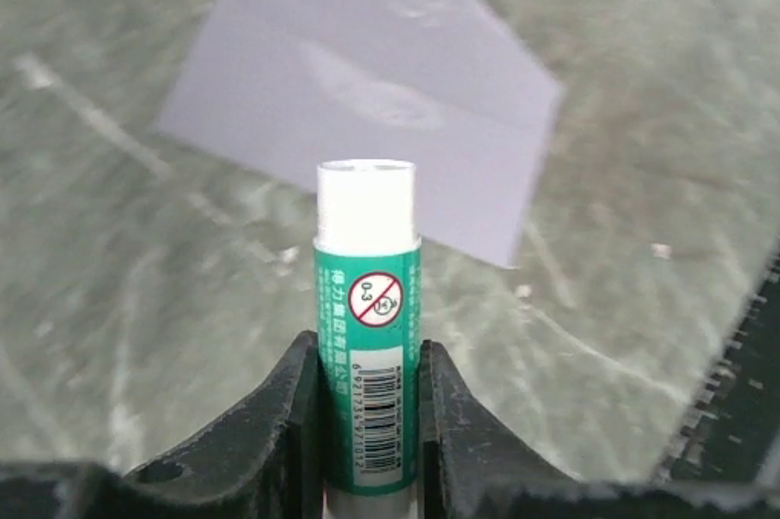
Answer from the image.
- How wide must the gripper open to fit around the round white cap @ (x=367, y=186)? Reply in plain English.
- The round white cap @ (x=367, y=186): about 1.7 cm.
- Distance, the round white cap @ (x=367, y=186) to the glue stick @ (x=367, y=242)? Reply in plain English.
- I'd say 1.0 cm.
